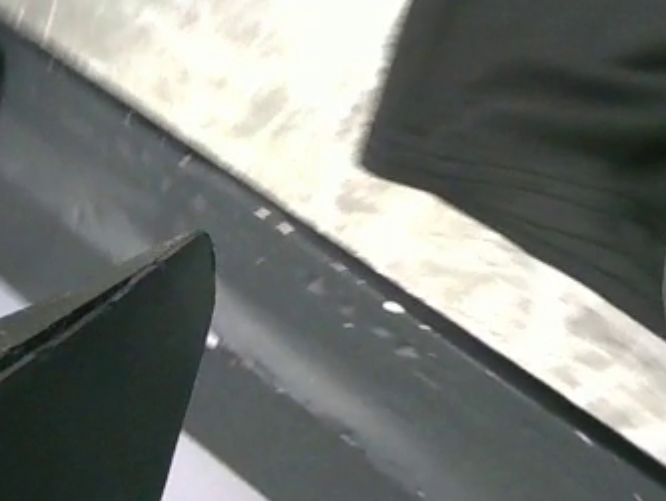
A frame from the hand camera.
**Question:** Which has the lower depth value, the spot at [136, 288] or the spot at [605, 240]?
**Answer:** spot at [136, 288]

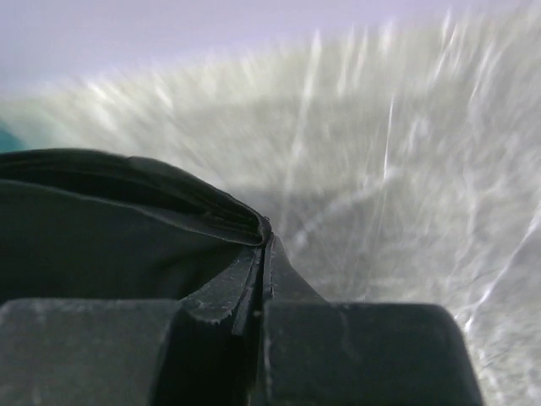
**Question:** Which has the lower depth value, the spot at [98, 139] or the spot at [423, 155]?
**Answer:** spot at [423, 155]

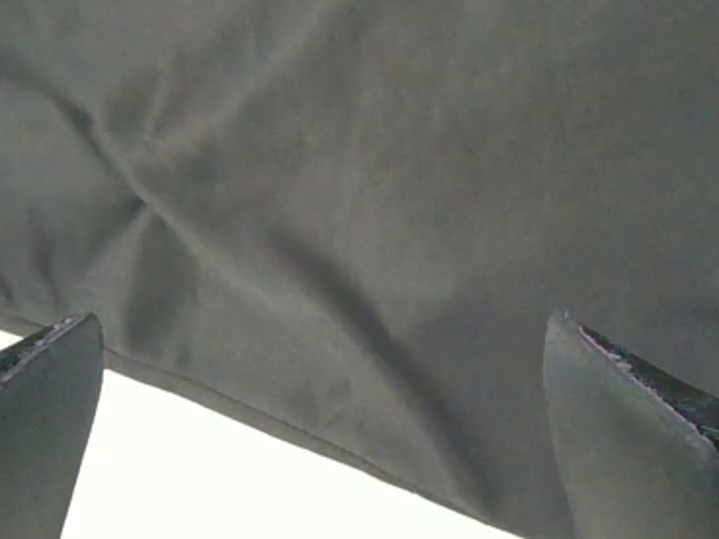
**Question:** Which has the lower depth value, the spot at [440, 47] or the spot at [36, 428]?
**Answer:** spot at [36, 428]

